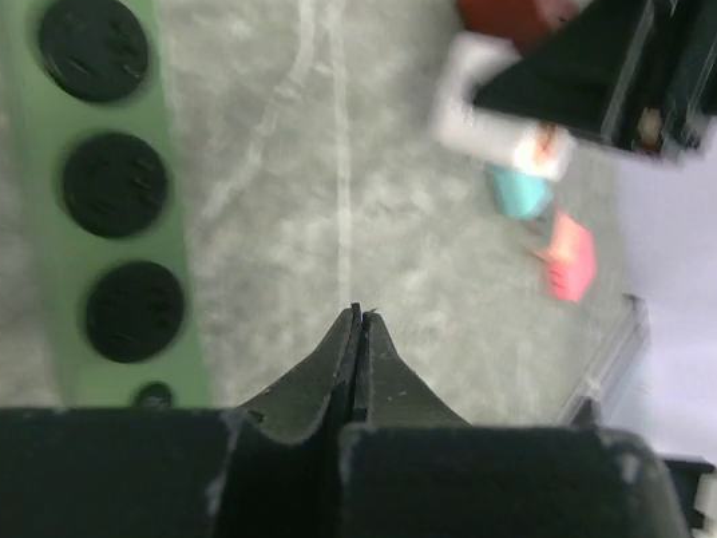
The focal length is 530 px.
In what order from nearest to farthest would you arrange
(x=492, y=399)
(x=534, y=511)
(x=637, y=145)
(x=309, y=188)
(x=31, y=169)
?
1. (x=534, y=511)
2. (x=31, y=169)
3. (x=637, y=145)
4. (x=309, y=188)
5. (x=492, y=399)

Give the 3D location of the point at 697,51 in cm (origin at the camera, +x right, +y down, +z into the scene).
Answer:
(12.8, -8.2, 18.9)

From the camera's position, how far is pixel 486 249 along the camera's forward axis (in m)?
0.406

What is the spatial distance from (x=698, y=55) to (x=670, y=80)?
0.043 feet

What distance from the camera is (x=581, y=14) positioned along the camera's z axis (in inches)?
8.42

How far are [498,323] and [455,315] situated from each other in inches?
2.52

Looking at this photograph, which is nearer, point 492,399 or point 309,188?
point 309,188

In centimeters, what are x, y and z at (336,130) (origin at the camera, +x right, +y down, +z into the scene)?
(-1.2, -7.6, 28.8)

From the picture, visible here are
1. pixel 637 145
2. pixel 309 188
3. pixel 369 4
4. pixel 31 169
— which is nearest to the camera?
pixel 31 169

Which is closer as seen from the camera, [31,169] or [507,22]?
[31,169]

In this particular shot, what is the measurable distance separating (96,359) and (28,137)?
0.246 feet

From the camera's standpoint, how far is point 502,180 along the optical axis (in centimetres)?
39.4

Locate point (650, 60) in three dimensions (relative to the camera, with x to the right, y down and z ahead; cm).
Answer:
(11.8, -8.4, 20.2)

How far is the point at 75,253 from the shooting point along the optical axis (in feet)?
0.575

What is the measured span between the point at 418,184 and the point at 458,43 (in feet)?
0.357

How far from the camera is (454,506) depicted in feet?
0.098

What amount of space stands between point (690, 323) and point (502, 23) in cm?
50.8

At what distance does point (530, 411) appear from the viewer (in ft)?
1.578

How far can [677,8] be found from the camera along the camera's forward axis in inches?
7.66

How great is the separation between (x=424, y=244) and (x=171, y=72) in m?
0.190

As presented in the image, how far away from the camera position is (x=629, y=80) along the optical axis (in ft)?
0.646

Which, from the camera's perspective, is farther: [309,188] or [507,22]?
[507,22]

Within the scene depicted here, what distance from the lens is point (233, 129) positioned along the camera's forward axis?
0.244 metres
